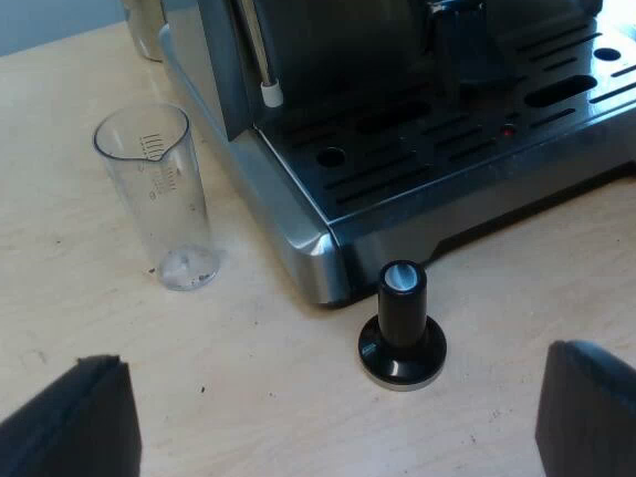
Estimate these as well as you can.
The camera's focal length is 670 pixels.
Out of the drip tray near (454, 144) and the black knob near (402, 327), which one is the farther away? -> drip tray
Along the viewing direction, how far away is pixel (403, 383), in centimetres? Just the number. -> 36.5
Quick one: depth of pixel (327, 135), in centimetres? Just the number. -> 44.3
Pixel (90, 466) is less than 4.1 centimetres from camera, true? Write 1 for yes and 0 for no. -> 0
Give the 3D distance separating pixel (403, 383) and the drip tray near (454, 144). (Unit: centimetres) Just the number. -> 15.8
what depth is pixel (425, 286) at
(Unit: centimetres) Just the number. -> 33.4
